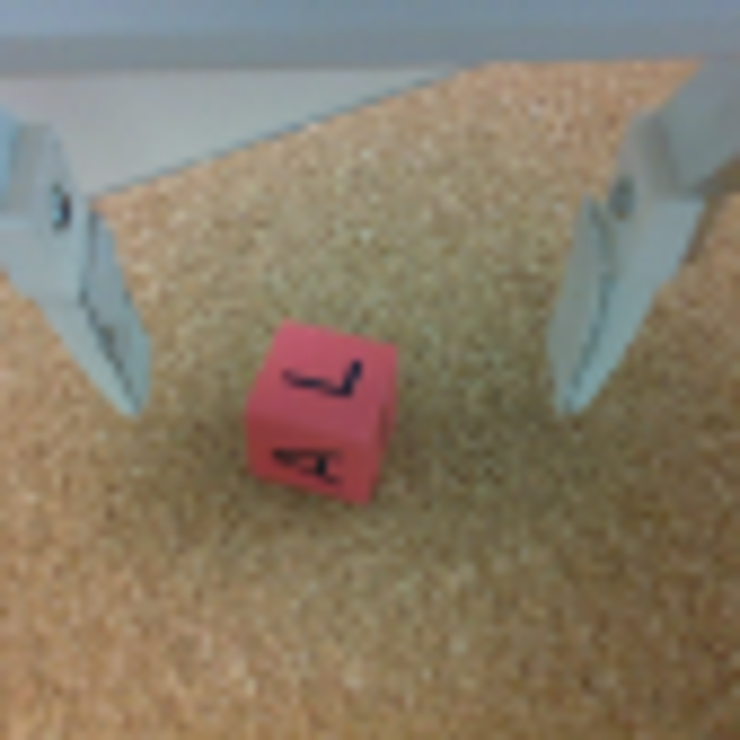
What distance separates the spot at [383, 118] from the camera? ~14.7 inches
Give me the depth of the spot at [691, 541]. ~10.5 inches
How far is the pink block near [321, 418] from where the picture was taken? ~9.8 inches
Distance of the spot at [453, 541] from the lens? ~10.5 inches
what depth is the spot at [207, 453] at ~11.1 inches
the depth at the spot at [251, 480]? ~10.9 inches
Compute the depth of the spot at [13, 436] in camera coordinates. ~11.3 inches
How far do you reckon the spot at [207, 453] is from the pink block near [321, 418]? ~2.0 inches
